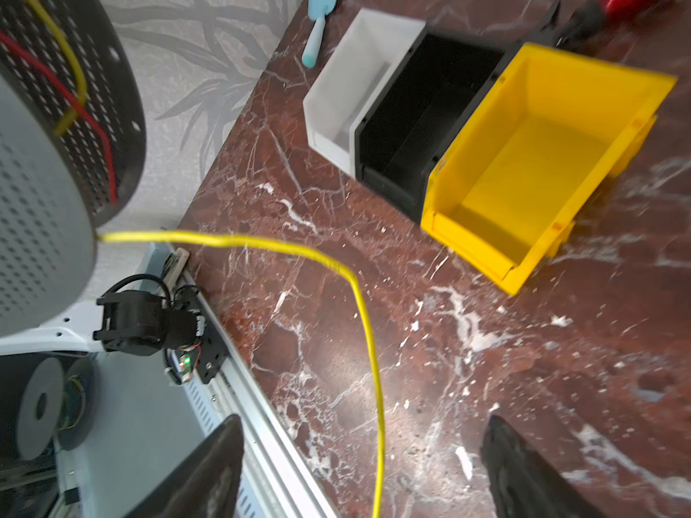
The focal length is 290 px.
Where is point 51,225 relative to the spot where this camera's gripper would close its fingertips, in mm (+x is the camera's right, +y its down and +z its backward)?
(-109, -63, -16)

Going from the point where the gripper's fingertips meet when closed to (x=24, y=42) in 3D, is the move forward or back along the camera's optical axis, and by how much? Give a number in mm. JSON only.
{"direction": "forward", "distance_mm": 25}

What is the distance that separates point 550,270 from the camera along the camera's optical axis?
0.279 metres

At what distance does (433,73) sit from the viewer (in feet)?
1.211

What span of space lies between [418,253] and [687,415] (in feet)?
0.842

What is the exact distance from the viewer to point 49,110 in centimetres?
13.4

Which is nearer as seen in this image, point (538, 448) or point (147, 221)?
point (538, 448)

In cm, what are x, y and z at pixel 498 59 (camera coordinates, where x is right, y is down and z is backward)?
(15.5, -18.9, -28.9)

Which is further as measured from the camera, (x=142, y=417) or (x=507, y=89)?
(x=142, y=417)

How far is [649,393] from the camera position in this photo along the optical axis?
223 mm

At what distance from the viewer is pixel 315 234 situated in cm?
46.3

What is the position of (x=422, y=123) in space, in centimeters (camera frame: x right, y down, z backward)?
(10.6, -17.4, -39.7)

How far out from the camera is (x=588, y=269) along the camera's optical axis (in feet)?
0.862

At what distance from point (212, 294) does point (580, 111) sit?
598 mm

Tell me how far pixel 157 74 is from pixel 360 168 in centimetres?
51.4

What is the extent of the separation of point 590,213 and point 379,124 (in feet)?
0.801

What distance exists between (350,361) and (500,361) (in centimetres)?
17.7

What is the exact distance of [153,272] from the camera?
60.8 cm

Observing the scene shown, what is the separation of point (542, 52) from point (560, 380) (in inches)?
10.94

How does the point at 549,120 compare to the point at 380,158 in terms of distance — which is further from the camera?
the point at 380,158

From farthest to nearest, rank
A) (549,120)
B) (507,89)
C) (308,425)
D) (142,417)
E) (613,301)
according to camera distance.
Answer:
(142,417) → (308,425) → (549,120) → (507,89) → (613,301)

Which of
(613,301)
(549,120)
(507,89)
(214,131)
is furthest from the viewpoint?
(214,131)

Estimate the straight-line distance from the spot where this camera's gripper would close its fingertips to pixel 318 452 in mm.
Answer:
333

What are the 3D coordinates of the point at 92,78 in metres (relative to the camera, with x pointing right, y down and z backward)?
(-0.108, -0.072, -0.131)

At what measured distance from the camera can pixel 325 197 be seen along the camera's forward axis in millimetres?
469

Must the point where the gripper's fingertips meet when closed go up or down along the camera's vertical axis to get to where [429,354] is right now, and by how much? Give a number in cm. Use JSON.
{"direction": "down", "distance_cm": 5.0}

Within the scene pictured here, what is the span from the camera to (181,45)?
1.998 ft
